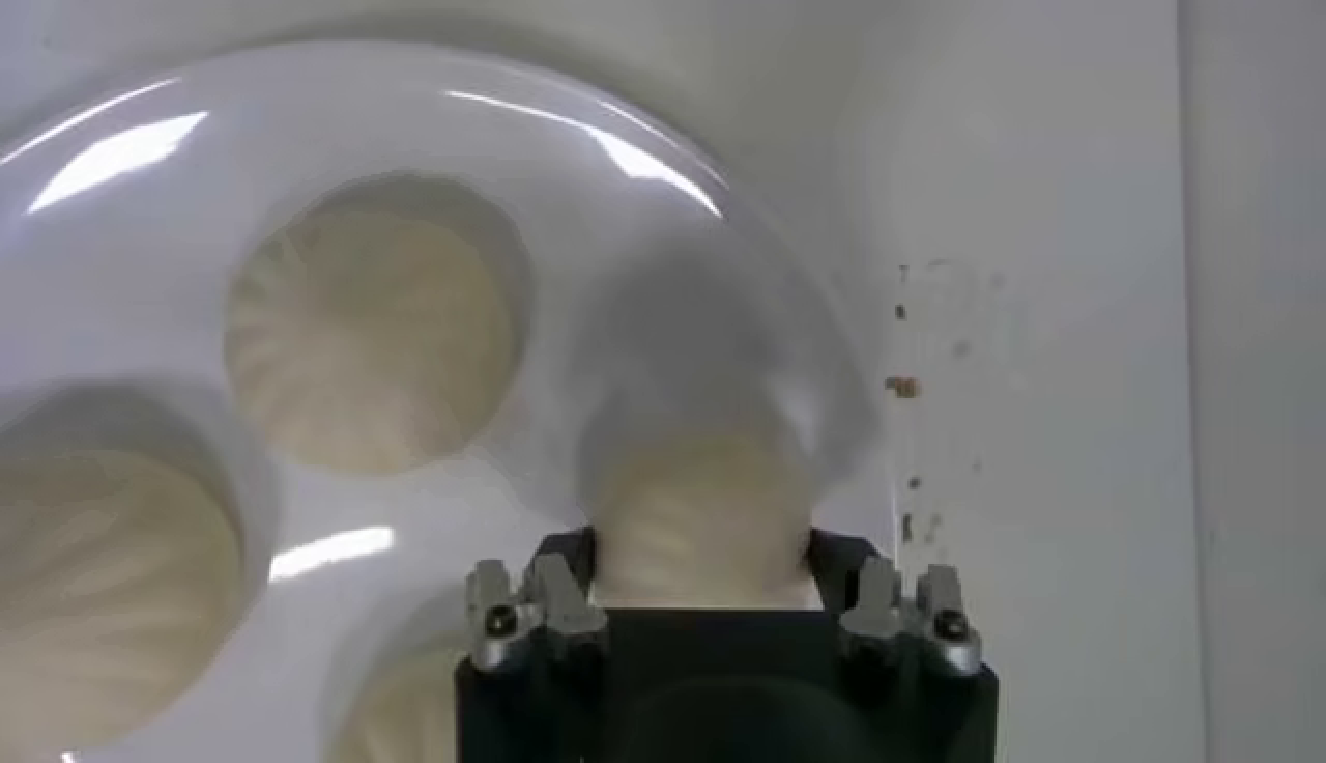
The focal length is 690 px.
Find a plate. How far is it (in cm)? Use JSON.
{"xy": [684, 326], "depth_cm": 24.2}
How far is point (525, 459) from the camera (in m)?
0.231
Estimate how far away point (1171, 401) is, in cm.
31.6
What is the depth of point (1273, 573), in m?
0.297
